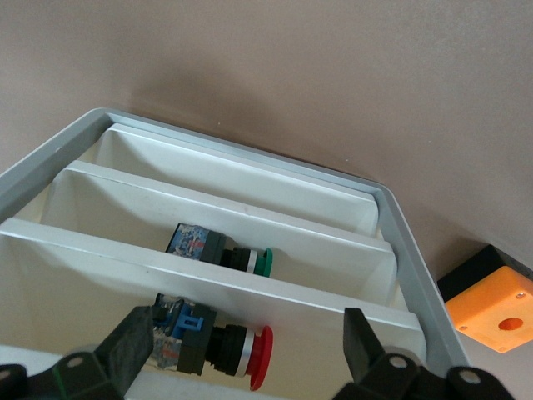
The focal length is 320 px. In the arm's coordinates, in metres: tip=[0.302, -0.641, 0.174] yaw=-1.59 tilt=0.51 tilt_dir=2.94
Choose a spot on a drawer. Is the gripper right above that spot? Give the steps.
Drawer: pixel (251, 241)
Where the gripper would land: (255, 285)
Error right in the picture ~ -0.013 m
Error up in the picture ~ -0.023 m (measured parallel to the ground, though from here the point appears above the landing spot)
Picture right, in the arm's axes = (cos(yaw), sin(yaw)) = (cos(-1.59), sin(-1.59)) = (-0.019, -1.000)
Picture up, in the arm's axes = (-sin(yaw), cos(yaw)) = (1.000, -0.019)
Move = error right * picture right + error up * picture up = -0.013 * (-0.019, -1.000) + (-0.023) * (1.000, -0.019) = (-0.023, 0.013) m
Goal = tip + move = (0.302, -0.641) + (-0.023, 0.013) = (0.279, -0.628) m
Length of the move = sqrt((-0.023)**2 + 0.013**2) = 0.026 m
Lined up (within 0.02 m)? 0.026 >= 0.02, so no
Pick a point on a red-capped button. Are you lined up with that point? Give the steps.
Red-capped button: pixel (217, 343)
Where the gripper would land: (255, 285)
Error right in the picture ~ -0.023 m
Error up in the picture ~ -0.037 m
Picture right, in the arm's axes = (cos(yaw), sin(yaw)) = (cos(-1.59), sin(-1.59)) = (-0.019, -1.000)
Picture up, in the arm's axes = (-sin(yaw), cos(yaw)) = (1.000, -0.019)
Move = error right * picture right + error up * picture up = -0.023 * (-0.019, -1.000) + (-0.037) * (1.000, -0.019) = (-0.037, 0.024) m
Goal = tip + move = (0.302, -0.641) + (-0.037, 0.024) = (0.265, -0.617) m
Length of the move = sqrt((-0.037)**2 + 0.024**2) = 0.044 m
Lined up (within 0.02 m)? 0.044 >= 0.02, so no
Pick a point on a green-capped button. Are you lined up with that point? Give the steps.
Green-capped button: pixel (225, 250)
Where the gripper would land: (255, 285)
Error right in the picture ~ -0.032 m
Error up in the picture ~ -0.024 m (measured parallel to the ground, though from here the point appears above the landing spot)
Picture right, in the arm's axes = (cos(yaw), sin(yaw)) = (cos(-1.59), sin(-1.59)) = (-0.019, -1.000)
Picture up, in the arm's axes = (-sin(yaw), cos(yaw)) = (1.000, -0.019)
Move = error right * picture right + error up * picture up = -0.032 * (-0.019, -1.000) + (-0.024) * (1.000, -0.019) = (-0.023, 0.032) m
Goal = tip + move = (0.302, -0.641) + (-0.023, 0.032) = (0.279, -0.609) m
Length of the move = sqrt((-0.023)**2 + 0.032**2) = 0.039 m
Lined up (within 0.02 m)? 0.039 >= 0.02, so no
